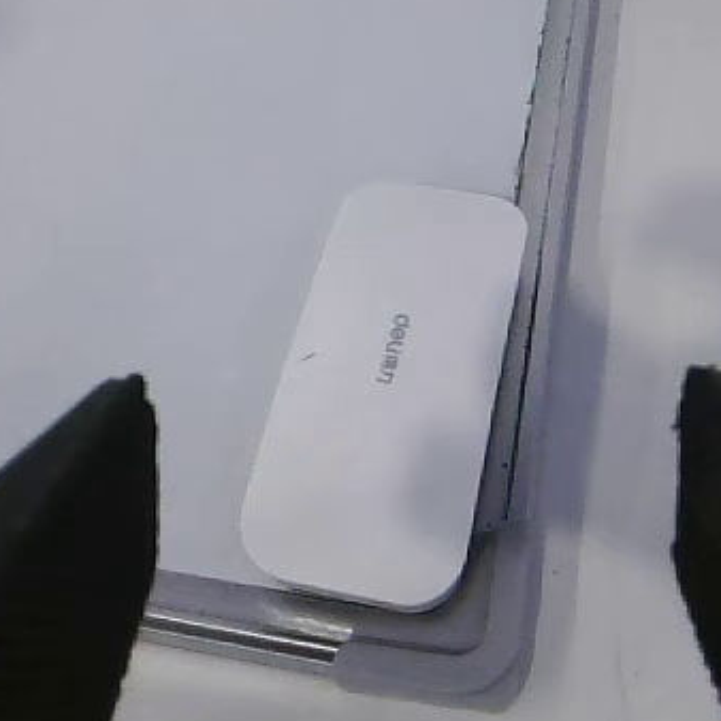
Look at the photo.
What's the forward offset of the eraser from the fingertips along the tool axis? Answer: Approx. 17.4 cm.
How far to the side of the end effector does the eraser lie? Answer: 0.5 cm to the left, roughly.
